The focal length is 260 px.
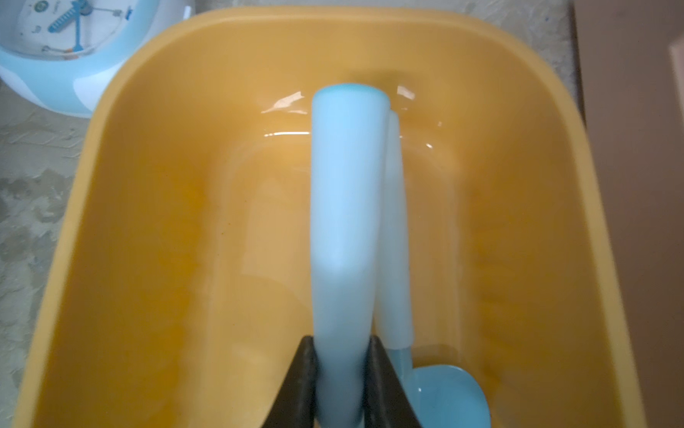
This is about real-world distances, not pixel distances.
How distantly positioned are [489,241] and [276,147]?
118 millimetres

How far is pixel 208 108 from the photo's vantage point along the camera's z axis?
0.385 ft

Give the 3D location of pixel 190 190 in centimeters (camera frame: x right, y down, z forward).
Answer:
(-7.2, -1.0, 12.1)

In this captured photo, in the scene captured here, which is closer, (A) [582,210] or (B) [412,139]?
(A) [582,210]

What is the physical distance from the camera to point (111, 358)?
0.287ft

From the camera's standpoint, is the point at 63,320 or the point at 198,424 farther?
the point at 198,424

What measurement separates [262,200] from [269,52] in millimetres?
65

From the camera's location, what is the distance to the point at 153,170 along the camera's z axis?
0.337 feet

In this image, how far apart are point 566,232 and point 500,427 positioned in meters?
0.086

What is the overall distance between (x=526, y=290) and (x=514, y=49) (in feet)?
0.281

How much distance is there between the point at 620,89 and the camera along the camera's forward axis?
0.441 feet

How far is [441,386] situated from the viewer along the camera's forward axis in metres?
0.119

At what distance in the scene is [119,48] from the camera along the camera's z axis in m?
0.129

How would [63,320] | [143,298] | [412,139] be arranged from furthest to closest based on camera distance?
1. [412,139]
2. [143,298]
3. [63,320]

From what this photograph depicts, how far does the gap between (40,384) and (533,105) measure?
0.175 metres

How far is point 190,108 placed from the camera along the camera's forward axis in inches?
4.38

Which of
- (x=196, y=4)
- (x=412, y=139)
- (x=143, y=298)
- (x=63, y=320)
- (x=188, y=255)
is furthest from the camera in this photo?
(x=196, y=4)

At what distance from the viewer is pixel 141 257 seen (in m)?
0.099

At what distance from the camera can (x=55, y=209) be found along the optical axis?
14.8 cm

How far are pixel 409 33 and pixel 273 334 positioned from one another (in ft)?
0.456

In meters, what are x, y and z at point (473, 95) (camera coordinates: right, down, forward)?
(0.059, -0.049, 0.116)

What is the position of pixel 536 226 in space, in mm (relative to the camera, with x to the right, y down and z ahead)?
(74, 4, 100)

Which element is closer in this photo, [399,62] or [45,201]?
[399,62]
